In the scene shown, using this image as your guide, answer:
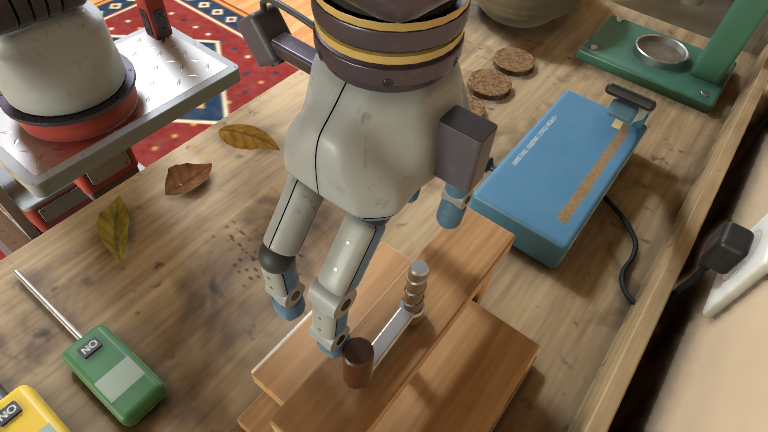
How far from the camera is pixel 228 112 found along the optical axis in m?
2.011

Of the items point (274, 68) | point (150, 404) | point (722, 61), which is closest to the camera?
point (150, 404)

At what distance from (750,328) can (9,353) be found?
2.050 feet

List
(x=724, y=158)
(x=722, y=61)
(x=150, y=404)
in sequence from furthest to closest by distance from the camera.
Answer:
(x=722, y=61)
(x=724, y=158)
(x=150, y=404)

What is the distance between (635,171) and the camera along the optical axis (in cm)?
67.1

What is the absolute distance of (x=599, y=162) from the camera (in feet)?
1.987

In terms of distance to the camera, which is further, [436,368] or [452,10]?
[436,368]

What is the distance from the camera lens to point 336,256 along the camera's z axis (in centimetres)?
23.0

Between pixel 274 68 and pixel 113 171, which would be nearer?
pixel 113 171

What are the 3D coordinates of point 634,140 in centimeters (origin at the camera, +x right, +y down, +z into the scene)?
(32.1, -9.7, 63.5)

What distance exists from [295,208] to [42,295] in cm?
40.5

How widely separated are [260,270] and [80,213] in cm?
23.0

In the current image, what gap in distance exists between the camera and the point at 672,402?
39.4cm

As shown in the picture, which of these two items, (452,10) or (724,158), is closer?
(452,10)

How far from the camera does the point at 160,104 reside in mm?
738

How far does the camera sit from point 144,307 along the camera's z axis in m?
0.509

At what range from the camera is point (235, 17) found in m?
2.450

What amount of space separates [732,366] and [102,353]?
0.507 metres

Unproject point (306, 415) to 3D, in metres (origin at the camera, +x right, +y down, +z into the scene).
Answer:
(-0.047, 0.120, 0.297)

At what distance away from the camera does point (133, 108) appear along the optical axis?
724mm

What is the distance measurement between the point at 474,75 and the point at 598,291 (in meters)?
0.386

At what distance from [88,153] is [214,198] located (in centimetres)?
21.4

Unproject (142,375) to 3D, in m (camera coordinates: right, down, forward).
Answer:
(-0.216, 0.143, 0.443)
